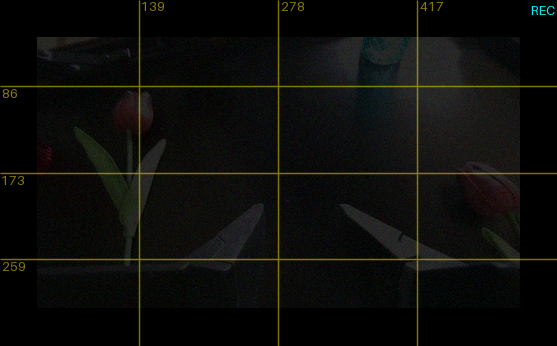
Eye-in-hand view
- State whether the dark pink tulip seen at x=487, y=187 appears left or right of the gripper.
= right
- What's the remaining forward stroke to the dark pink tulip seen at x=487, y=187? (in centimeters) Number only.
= 7.6
